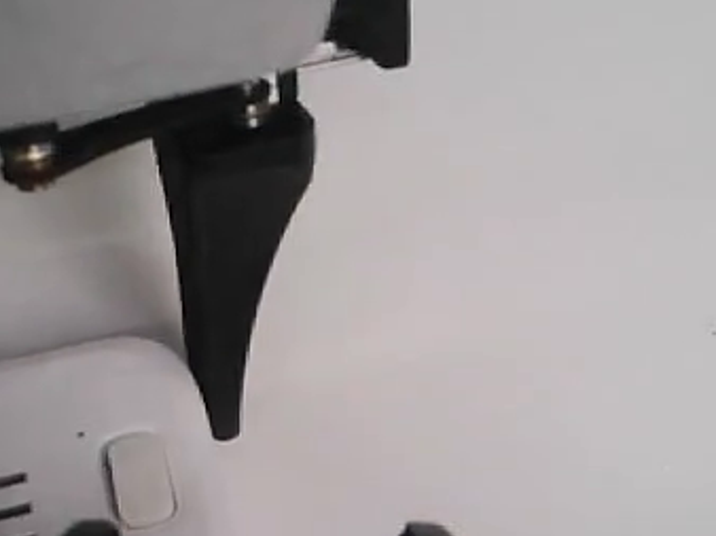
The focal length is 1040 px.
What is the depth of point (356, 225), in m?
0.261
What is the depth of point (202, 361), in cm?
21.0
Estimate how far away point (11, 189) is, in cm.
26.3
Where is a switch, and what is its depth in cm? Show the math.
Pixel: (134, 456)
Edges: (130, 434), (150, 525)
Apparent size = √((150 - 130)² + (525 - 434)²) = 93 px
Real size ≈ 1.9 cm
Distance = focal length × real size / apparent size = 1040 × 1.9 / 93 = 21.2 cm
